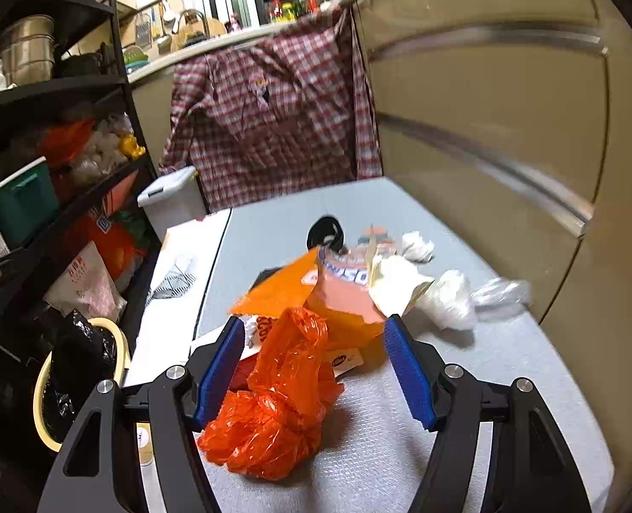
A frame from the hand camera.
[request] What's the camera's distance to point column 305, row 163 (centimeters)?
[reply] About 92.6 cm.
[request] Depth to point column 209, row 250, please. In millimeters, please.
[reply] About 428 mm.
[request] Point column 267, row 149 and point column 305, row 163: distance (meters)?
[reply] About 0.156 m.
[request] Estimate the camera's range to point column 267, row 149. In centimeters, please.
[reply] About 91.6 cm.
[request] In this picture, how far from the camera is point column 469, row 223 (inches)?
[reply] About 13.7 in.
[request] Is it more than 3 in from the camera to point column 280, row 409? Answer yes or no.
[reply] Yes.
